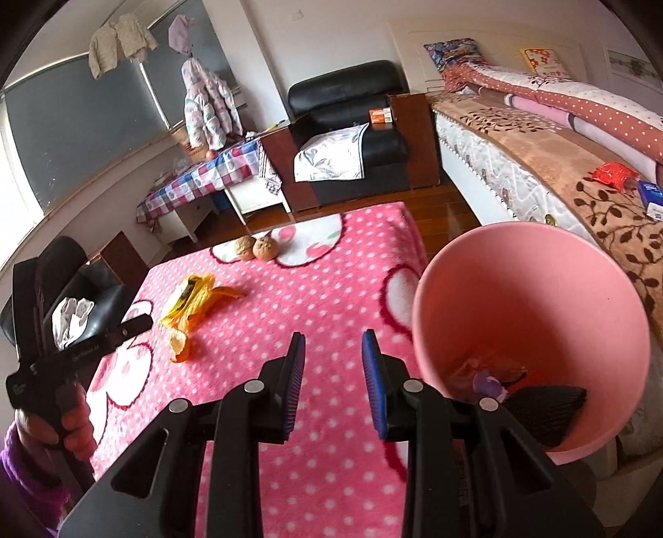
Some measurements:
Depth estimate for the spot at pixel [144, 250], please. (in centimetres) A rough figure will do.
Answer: 171 centimetres.
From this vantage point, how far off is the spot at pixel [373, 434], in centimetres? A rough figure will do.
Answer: 15 centimetres.
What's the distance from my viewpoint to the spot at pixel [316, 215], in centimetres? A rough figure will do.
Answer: 148 centimetres.
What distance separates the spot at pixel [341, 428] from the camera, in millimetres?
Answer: 161 millimetres.
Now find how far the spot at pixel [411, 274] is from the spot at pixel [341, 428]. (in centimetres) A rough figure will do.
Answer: 16 centimetres.
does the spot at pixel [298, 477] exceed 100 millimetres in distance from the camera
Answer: Yes.
